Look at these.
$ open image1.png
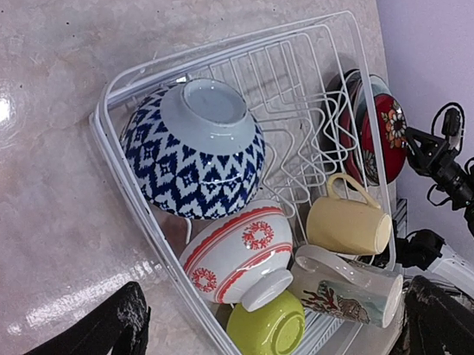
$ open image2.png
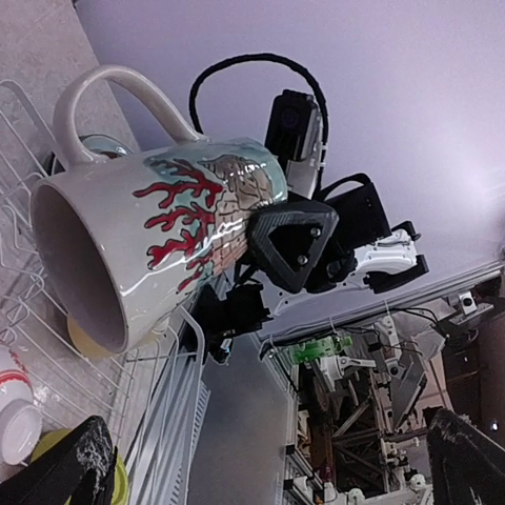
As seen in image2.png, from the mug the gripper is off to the right.
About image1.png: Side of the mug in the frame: right.
